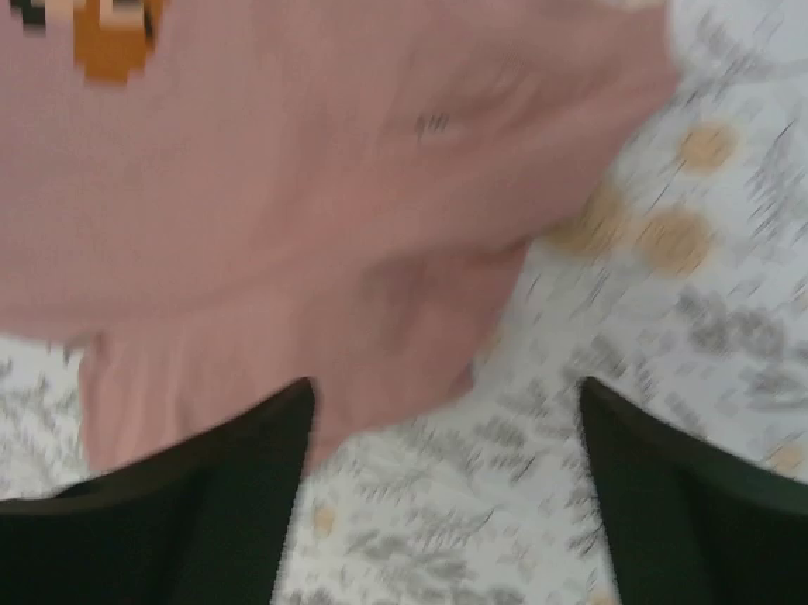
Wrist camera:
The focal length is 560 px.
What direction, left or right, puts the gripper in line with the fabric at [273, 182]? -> left
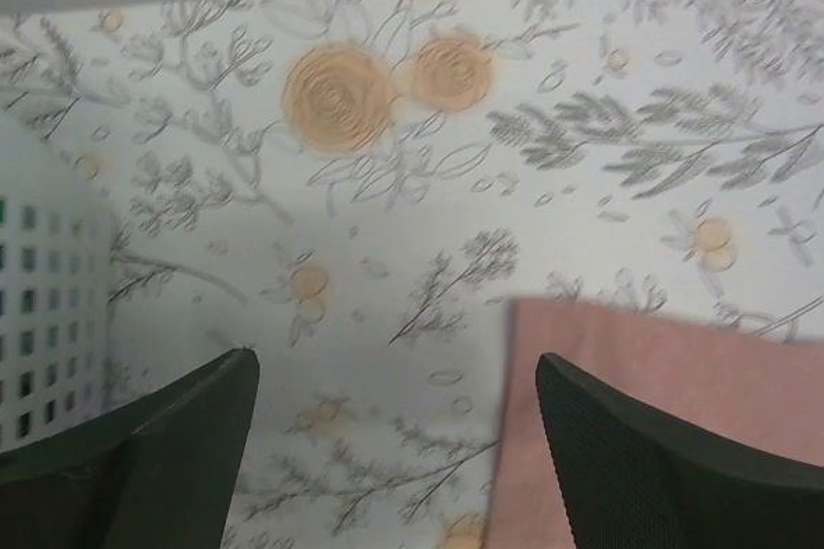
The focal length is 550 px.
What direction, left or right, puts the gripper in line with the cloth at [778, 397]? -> right
